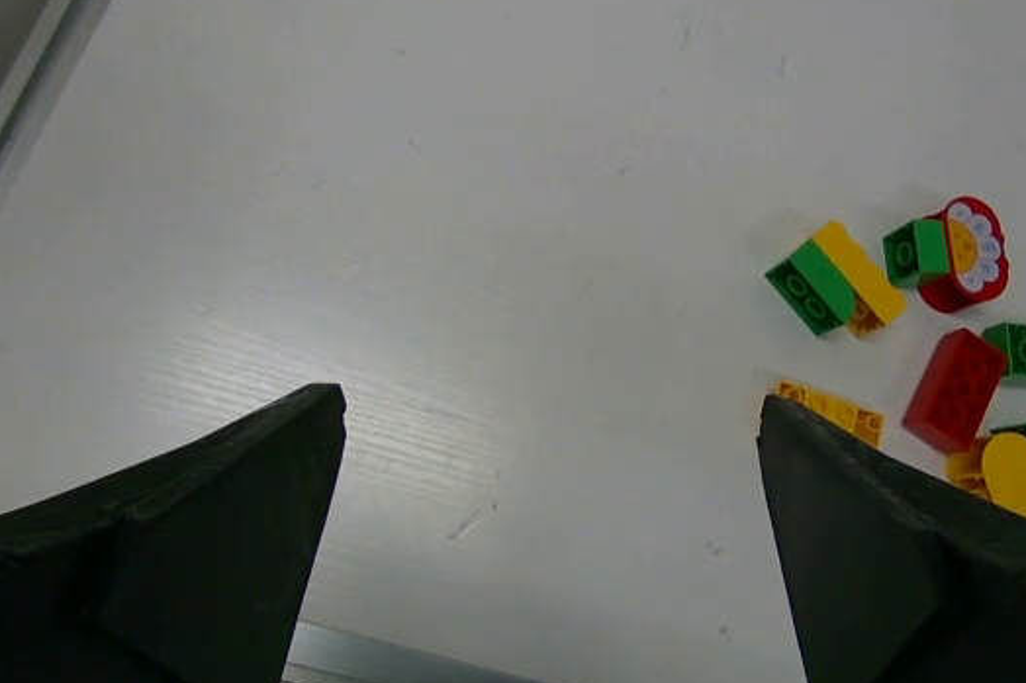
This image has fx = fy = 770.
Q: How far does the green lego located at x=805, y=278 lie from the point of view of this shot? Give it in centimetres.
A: 41.1 centimetres
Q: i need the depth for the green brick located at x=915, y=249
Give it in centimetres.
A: 43.2 centimetres
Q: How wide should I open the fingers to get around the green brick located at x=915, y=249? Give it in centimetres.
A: 3.5 centimetres
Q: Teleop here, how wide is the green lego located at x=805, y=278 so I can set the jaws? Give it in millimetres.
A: 45 millimetres
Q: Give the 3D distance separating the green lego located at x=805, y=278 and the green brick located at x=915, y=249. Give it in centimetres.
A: 7.4 centimetres
